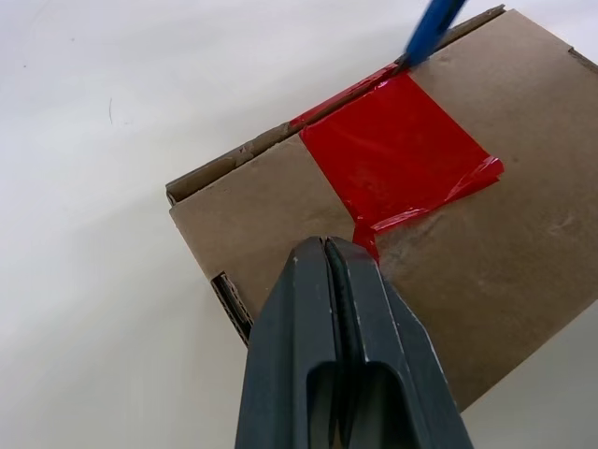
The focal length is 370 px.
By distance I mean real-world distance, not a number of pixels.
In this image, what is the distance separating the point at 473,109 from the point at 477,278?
0.059 meters

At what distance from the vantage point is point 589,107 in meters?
0.118

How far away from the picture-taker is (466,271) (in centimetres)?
9.9

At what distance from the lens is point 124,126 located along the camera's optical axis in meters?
0.208

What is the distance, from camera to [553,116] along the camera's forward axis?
0.119m

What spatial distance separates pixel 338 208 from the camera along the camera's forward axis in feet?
0.356

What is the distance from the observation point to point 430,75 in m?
0.129

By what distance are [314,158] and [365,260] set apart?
0.047 meters

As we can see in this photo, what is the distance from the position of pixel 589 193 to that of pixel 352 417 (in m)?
0.098

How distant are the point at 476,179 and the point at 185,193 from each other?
0.089 meters

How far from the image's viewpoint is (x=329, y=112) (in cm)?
12.7

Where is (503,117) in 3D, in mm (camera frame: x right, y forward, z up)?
(67, 121, 36)

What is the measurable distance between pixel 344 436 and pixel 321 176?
0.234 feet

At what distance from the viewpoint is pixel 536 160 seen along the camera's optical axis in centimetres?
11.3

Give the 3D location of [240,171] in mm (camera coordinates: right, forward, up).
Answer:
(-18, 114, 17)

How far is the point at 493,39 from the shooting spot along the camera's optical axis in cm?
13.3

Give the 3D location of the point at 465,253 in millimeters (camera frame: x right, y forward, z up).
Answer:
(46, 101, -7)
